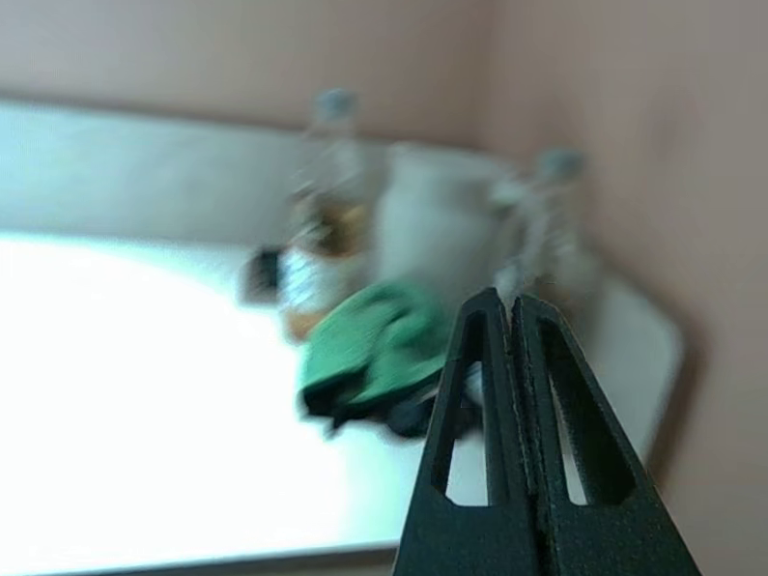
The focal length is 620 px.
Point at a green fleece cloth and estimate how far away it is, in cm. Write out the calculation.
Pixel: (378, 344)
Opposite edges: (301, 389), (443, 311)
Size in the image = √((443 − 301)² + (389 − 311)²) = 162 px
Real size ≈ 13.7 cm
Depth = focal length × real size / size in the image = 620 × 13.7 / 162 = 52.4 cm
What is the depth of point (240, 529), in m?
0.388
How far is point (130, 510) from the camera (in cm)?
38.7
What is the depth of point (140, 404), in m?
0.481
